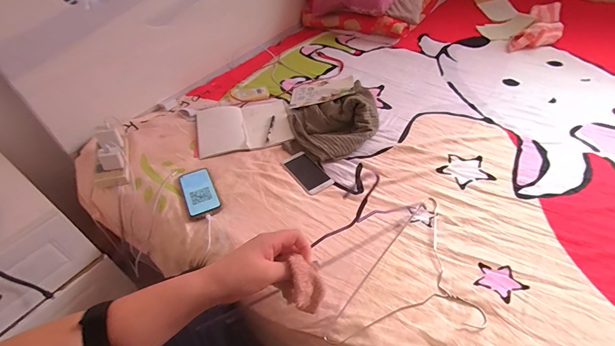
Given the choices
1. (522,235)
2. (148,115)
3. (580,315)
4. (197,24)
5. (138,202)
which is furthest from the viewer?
(197,24)

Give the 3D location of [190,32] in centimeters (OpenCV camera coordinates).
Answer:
(-41.5, -49.7, 112.3)

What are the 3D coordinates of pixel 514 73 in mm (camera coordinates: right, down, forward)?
(688, -330, 1055)

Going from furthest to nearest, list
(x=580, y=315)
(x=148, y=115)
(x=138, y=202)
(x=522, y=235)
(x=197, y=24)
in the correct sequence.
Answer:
(x=197, y=24)
(x=148, y=115)
(x=138, y=202)
(x=522, y=235)
(x=580, y=315)

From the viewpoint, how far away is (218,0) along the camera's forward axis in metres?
1.126

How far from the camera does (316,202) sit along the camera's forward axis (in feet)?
2.447

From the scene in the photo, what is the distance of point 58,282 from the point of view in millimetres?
691

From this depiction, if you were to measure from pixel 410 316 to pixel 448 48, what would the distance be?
3.407 feet

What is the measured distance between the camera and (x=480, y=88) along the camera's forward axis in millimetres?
1009

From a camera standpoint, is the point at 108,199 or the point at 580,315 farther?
the point at 108,199

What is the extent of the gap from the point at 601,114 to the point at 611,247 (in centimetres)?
46.8

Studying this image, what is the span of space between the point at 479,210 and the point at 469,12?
1087 millimetres

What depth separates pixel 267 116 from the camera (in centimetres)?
96.9

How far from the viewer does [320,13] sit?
1311 millimetres

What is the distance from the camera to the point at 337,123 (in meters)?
0.889

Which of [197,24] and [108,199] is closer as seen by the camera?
[108,199]

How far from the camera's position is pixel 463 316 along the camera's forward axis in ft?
1.778

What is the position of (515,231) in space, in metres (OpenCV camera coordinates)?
(0.431, 0.120, 0.656)

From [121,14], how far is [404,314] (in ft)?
3.406

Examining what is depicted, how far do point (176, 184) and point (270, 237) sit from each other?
0.501 meters

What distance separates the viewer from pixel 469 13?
1372 millimetres

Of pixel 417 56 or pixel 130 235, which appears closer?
pixel 130 235

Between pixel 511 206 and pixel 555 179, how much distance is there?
0.457 feet
